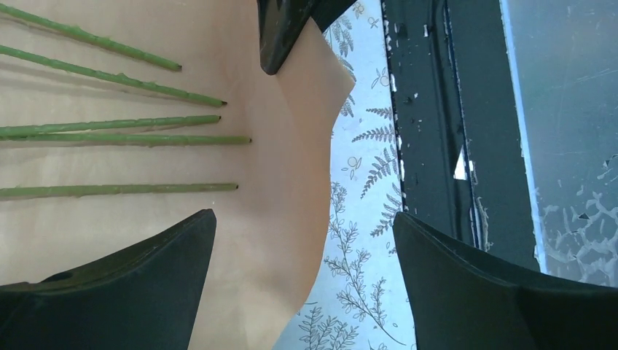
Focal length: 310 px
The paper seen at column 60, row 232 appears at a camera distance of 0.185 m.
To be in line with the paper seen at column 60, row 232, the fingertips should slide 0.147 m left.
